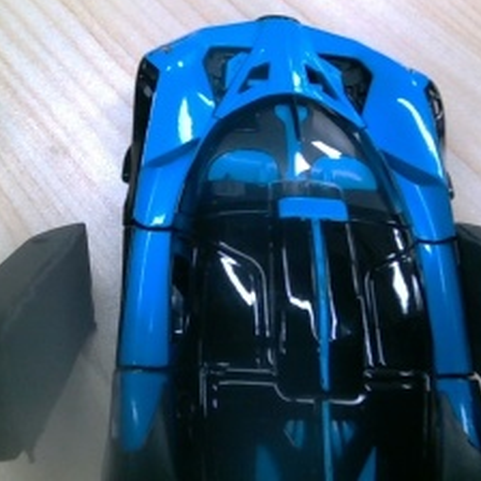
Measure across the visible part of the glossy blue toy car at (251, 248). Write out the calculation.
True span: about 5.4 cm
Opposite edges: (125, 248), (452, 248)
Span in the image = 452 - 125 = 327 px
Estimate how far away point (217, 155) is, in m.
0.08
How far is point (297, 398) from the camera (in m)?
0.07
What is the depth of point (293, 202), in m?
0.08
